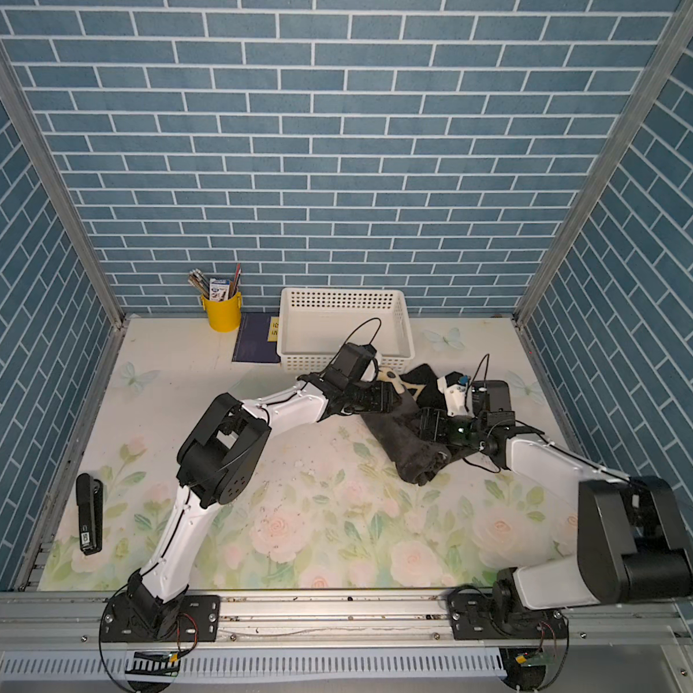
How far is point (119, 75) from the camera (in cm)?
79.4
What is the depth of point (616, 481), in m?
0.490
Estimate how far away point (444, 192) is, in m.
0.977
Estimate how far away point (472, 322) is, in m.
1.240
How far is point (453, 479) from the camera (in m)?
0.922
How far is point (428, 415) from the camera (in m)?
0.837
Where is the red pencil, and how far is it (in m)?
(238, 271), 1.129 m
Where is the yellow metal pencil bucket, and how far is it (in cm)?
(223, 316), 116.5 cm
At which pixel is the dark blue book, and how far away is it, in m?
(254, 325), 1.197 m
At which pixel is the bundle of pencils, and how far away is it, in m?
(195, 277), 1.074 m
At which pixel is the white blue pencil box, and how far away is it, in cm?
(219, 289), 107.2 cm
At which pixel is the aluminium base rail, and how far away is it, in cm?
(608, 643), 73.0 cm
